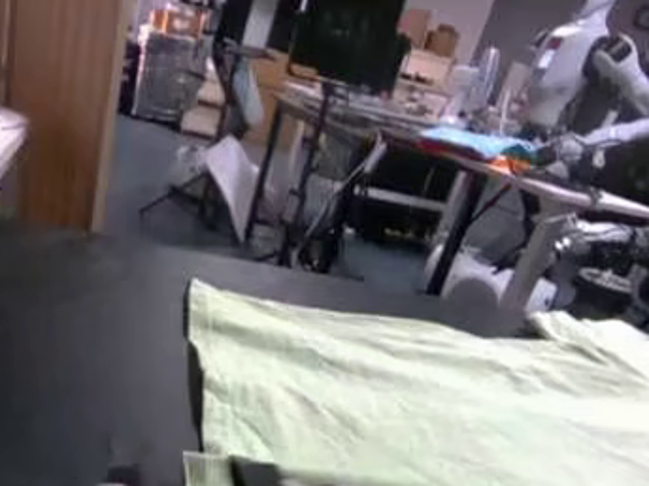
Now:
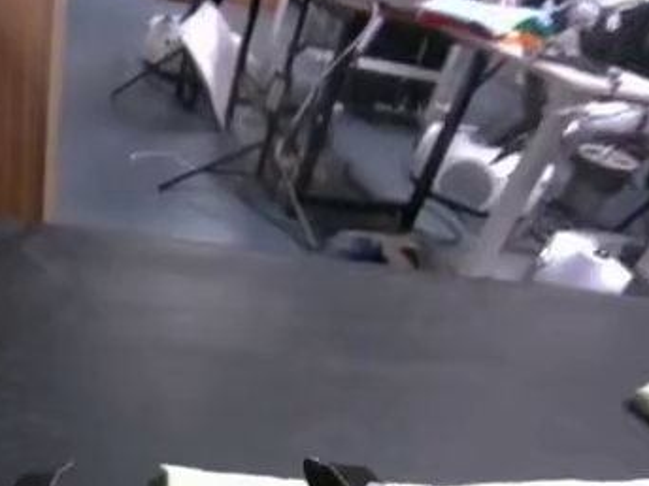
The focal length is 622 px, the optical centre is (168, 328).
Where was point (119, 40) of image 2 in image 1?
[148, 169]
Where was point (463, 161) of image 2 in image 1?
[468, 277]
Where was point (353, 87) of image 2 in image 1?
[363, 213]
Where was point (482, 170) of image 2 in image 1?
[487, 284]
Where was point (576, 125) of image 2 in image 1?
[569, 240]
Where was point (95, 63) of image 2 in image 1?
[126, 185]
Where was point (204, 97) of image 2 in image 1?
[225, 216]
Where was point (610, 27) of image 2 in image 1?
[596, 163]
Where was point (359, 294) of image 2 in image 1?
[354, 298]
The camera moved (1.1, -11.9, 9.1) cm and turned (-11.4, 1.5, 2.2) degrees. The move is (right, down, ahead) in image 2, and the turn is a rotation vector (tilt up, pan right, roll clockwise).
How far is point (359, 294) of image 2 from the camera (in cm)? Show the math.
Match in image 1: (354, 298)
Lens distortion: small
With the camera's turn undone = (354, 298) rotated by (11.4, -1.5, -2.2) degrees = (338, 165)
Disparity in y = 165 - 294 = -129 px
Pixels from centre = 165 - 328 = -163 px
Depth = (focal length * move down - pixels from centre * move ahead) / disparity = (622 * (-11.9) - (-163) * 9.1) / (-129) = (-7401.8 - (-1483.3)) / (-129) = -5918.5 / (-129) = 45.9 cm
